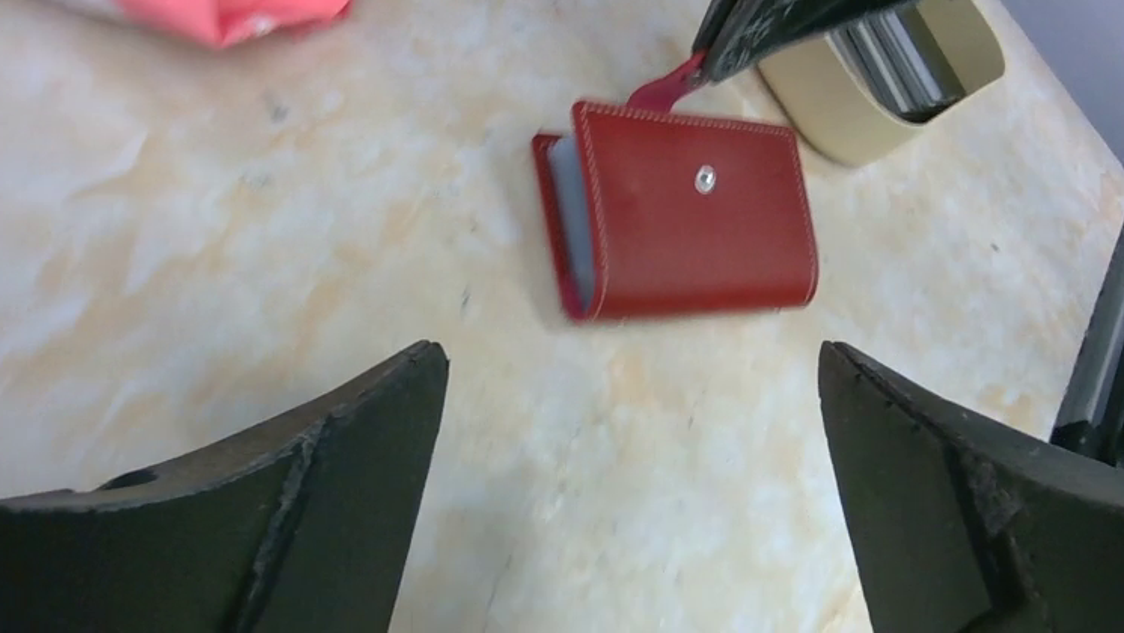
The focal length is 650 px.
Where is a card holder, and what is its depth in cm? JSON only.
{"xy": [672, 187], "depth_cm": 22.6}
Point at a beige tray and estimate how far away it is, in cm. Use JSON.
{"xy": [850, 128], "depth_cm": 31.1}
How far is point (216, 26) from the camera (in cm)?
16.5
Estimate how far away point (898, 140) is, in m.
0.32
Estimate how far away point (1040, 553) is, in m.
0.07
